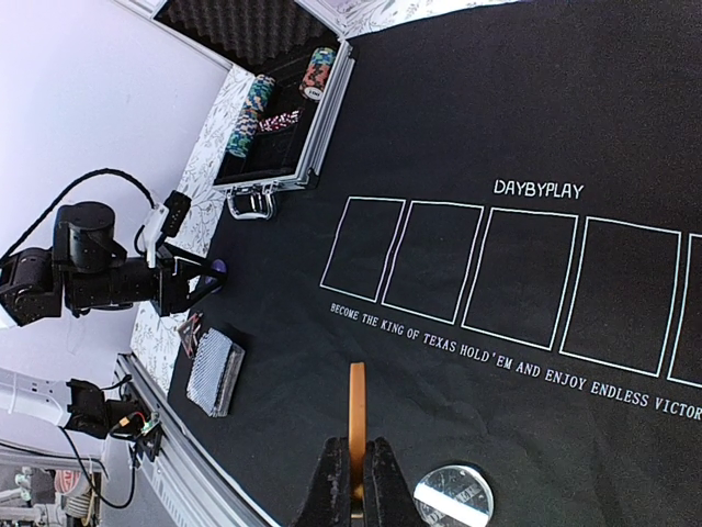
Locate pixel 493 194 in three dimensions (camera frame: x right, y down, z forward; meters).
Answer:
(0.111, -0.052, 0.278)

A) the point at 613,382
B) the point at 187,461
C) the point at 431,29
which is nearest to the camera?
the point at 613,382

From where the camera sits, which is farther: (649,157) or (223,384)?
(223,384)

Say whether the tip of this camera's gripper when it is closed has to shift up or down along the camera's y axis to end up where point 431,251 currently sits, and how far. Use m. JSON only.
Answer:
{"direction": "up", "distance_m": 0.060}

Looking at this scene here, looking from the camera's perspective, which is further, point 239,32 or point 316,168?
point 239,32

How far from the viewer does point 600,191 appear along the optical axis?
0.22 meters

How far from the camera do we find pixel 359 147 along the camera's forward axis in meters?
0.39

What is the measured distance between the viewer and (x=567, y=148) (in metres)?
0.24

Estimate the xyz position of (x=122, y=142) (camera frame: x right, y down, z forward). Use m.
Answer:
(-0.490, -0.253, 0.665)

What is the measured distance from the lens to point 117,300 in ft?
1.26

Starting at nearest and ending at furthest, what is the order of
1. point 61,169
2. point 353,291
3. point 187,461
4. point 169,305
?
1. point 353,291
2. point 169,305
3. point 187,461
4. point 61,169

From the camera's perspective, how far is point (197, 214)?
2.000 ft

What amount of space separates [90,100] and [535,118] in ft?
2.60

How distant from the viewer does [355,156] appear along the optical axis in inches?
15.36

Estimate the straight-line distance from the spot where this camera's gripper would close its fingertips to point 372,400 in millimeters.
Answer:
212

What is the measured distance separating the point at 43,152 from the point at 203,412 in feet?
1.95

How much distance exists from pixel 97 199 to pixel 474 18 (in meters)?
0.75

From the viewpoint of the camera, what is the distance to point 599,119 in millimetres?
231

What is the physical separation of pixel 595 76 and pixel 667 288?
18.1cm

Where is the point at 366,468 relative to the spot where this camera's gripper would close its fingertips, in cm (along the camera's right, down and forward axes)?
(0.2, -0.5, -1.7)

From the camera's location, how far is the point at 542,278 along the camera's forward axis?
0.777 feet

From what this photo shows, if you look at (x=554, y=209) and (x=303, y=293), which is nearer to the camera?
(x=554, y=209)

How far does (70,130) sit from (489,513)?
87.7 cm

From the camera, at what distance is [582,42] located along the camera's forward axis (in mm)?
250

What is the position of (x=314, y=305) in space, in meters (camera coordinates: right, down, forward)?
(-0.038, 0.044, 0.368)

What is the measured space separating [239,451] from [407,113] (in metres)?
0.41

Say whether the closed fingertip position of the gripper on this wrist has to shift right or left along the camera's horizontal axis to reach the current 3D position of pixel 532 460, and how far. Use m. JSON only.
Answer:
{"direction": "right", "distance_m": 0.117}
